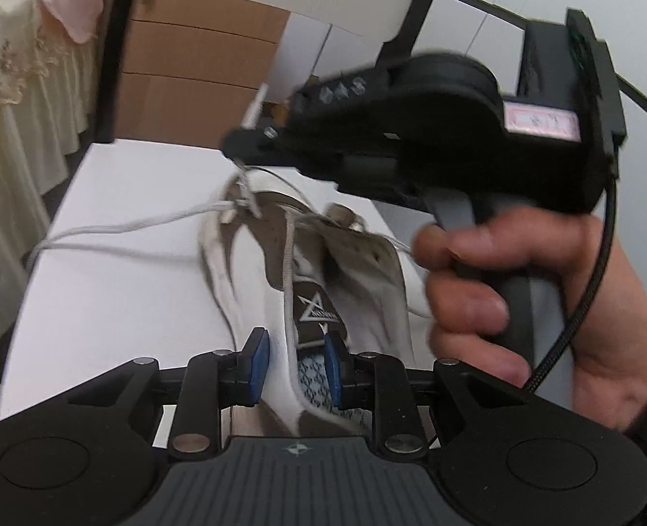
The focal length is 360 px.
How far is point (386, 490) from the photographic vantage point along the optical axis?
0.049 meters

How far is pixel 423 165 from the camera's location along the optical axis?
138mm

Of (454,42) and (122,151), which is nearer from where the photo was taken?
(122,151)

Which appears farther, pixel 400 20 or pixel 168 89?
pixel 168 89

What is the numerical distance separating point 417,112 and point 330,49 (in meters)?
1.348

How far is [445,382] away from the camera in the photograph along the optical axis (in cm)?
8.4

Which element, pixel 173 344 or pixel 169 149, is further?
pixel 169 149

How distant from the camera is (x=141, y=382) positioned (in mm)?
77

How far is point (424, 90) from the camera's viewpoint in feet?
0.328

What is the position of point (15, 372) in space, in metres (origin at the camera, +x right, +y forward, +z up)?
(-0.185, 0.153, -0.069)

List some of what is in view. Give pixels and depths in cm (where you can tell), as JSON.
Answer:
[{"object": "white table", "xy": [108, 295], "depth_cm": 22.3}, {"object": "shoe", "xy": [302, 277]}]

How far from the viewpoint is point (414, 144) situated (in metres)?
0.129

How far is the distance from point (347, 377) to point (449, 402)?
1.14 inches

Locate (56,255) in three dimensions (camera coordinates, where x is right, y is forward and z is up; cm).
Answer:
(-20.2, 22.1, 0.4)

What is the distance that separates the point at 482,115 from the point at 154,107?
37.22 inches

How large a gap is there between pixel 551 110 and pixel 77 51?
0.896 meters

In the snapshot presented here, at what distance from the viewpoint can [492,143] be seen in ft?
0.356

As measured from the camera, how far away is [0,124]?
295 millimetres
